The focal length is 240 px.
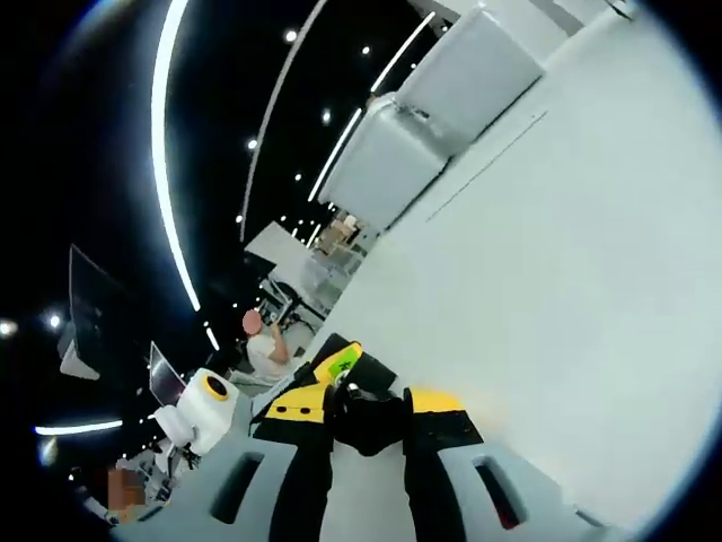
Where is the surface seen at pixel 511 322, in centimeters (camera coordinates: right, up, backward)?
(7.6, -2.7, -11.2)

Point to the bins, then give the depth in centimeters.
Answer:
[469, 81], 42.0 centimeters

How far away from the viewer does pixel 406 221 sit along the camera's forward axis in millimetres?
617

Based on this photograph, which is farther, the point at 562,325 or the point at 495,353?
the point at 495,353

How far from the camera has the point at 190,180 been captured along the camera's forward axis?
2238 mm

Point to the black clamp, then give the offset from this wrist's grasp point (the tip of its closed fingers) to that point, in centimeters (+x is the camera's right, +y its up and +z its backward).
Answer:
(361, 412), offset (-1.5, -0.7, 3.5)

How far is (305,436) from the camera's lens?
0.062m

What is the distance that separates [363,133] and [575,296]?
69.0 centimetres

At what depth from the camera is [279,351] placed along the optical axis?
1467 mm

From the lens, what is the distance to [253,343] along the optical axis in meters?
1.453

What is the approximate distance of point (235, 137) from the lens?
7.953 feet

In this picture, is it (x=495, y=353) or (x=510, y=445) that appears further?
(x=495, y=353)

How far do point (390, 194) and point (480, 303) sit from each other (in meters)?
0.677

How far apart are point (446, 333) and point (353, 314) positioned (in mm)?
312

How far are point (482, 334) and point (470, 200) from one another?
22.6 cm

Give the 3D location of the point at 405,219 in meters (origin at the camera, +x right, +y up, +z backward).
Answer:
(0.101, 0.154, -0.680)

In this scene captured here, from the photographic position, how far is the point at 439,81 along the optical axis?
1.461 ft

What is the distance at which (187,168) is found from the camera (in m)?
2.079

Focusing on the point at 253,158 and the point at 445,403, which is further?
the point at 253,158
